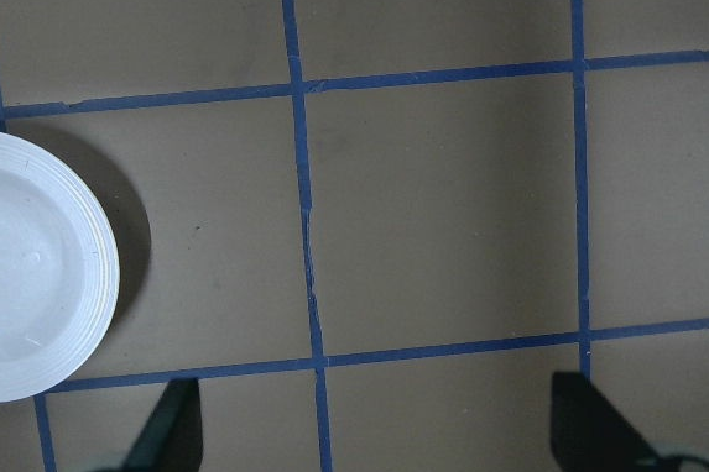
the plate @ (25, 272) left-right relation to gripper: left
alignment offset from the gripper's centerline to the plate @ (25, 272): left 0.267 meters, down 0.054 meters
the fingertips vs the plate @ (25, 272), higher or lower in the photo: lower
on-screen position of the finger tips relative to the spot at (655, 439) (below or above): above
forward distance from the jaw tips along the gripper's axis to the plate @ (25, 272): 0.314 meters
